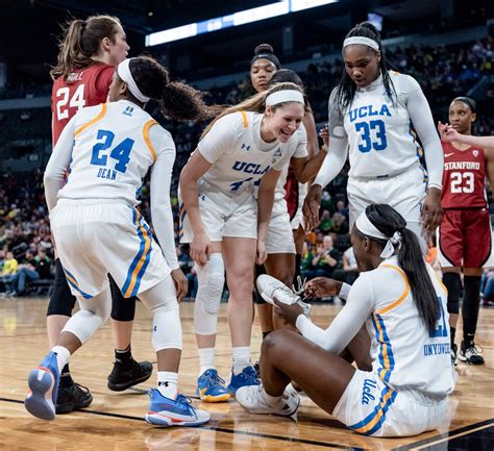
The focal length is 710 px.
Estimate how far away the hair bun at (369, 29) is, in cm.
358.1
